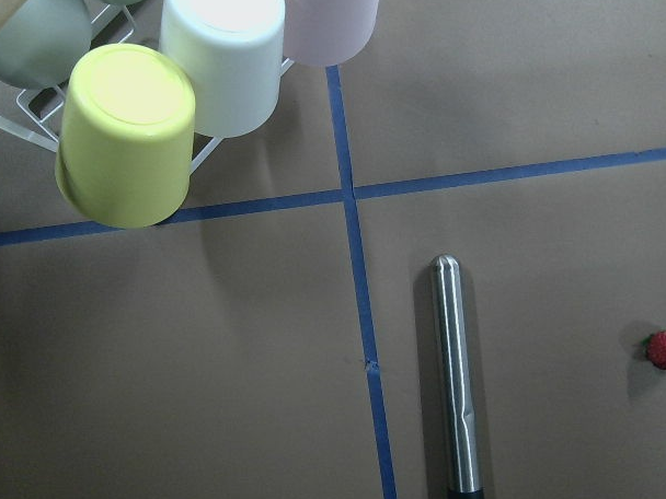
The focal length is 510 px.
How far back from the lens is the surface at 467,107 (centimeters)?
About 40.1 centimetres from the camera.
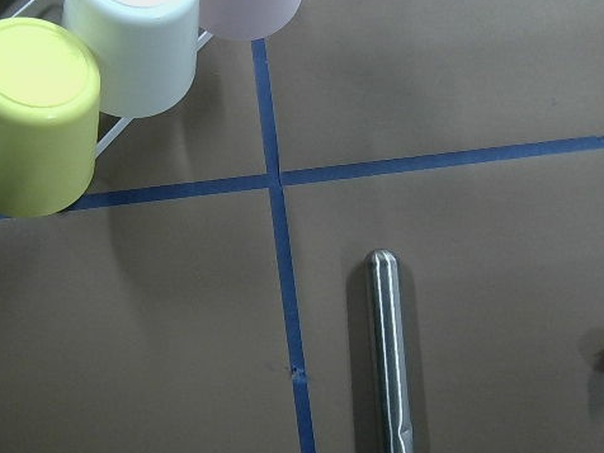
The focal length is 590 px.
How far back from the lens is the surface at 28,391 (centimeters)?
About 38.5 centimetres from the camera.
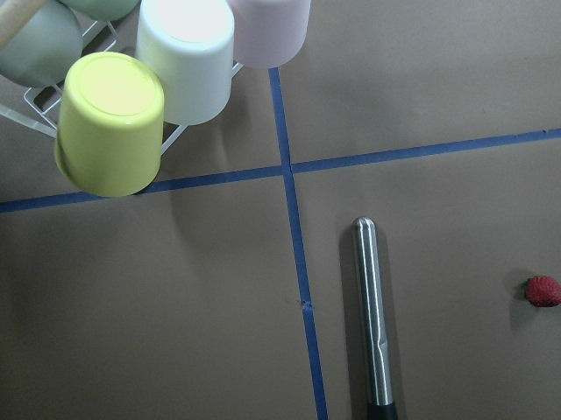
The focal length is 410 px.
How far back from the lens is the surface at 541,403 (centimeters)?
About 39.7 centimetres from the camera.
